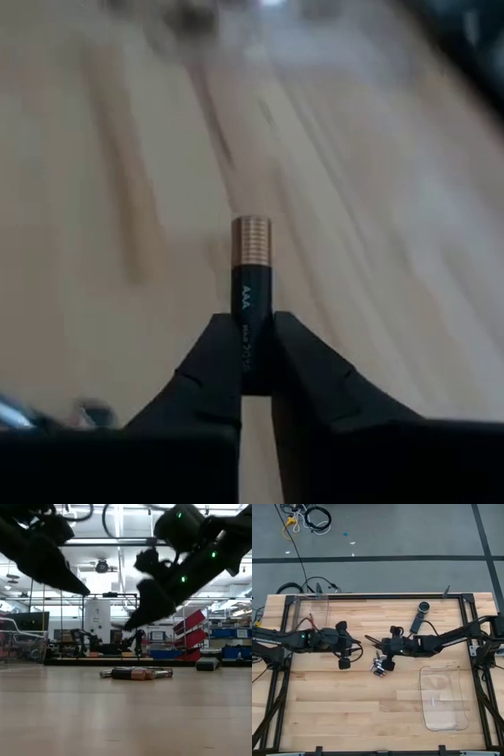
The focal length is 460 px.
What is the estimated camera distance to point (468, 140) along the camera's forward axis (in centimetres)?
36.0

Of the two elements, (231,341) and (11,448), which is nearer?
(11,448)

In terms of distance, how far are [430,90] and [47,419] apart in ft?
1.217

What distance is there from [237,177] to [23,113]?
0.425 feet

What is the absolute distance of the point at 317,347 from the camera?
0.285 feet

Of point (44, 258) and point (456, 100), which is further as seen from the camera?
point (456, 100)

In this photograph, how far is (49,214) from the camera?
0.713 ft

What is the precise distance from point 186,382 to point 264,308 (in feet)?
0.123

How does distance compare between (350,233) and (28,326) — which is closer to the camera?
(28,326)

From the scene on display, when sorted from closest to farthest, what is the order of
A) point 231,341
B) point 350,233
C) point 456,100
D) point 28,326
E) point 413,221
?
point 231,341 → point 28,326 → point 350,233 → point 413,221 → point 456,100

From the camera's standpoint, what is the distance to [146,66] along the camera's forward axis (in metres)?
0.307

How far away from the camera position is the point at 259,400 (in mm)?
196

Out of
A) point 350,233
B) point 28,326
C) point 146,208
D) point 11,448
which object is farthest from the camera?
point 350,233

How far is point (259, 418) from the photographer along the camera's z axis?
191 millimetres

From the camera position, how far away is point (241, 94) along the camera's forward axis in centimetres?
31.8

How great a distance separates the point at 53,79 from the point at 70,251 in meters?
0.132

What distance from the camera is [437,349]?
0.784ft

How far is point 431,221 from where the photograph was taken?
29.4 cm

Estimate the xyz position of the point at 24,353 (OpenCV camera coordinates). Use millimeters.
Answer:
(-92, 41, 176)

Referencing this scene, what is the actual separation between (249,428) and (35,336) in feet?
0.316

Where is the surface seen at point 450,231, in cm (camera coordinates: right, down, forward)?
(12.0, -1.2, 29.3)

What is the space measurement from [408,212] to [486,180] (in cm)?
8.3

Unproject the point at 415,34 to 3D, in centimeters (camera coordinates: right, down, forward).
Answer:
(15.0, -20.2, 44.3)
